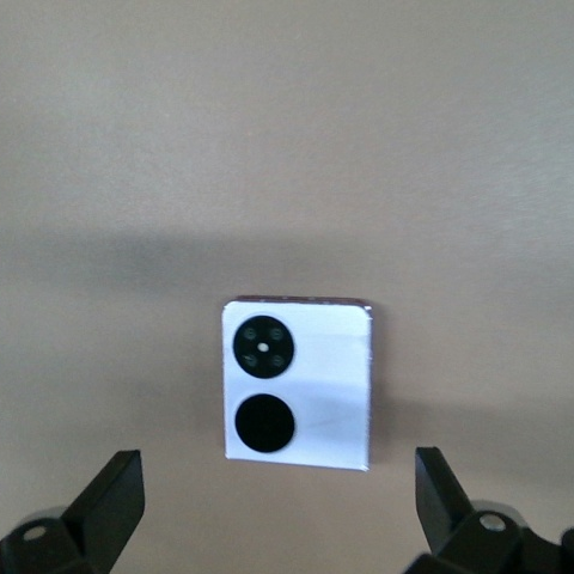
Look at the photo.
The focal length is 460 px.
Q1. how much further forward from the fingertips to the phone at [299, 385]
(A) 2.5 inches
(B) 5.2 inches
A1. A

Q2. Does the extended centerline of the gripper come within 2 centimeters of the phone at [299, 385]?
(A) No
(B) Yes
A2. B

